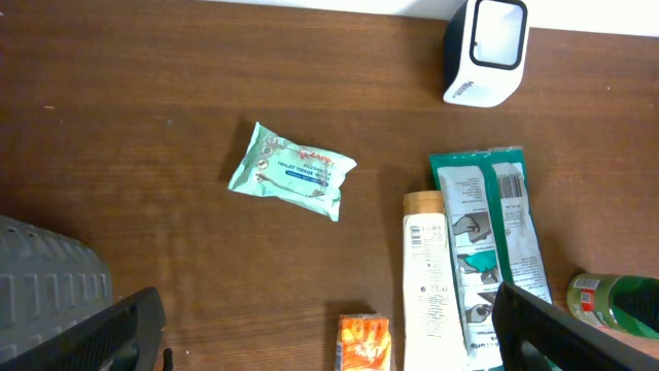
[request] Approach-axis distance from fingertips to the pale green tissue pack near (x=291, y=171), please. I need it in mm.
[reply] 266 mm.
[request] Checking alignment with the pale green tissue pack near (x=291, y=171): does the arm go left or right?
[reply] Left.
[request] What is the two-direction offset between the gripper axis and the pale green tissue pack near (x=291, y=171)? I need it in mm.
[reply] 43 mm left and 75 mm down.
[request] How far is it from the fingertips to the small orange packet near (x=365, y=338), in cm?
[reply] 29.6 cm.
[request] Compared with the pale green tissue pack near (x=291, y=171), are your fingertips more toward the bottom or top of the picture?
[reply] Bottom.
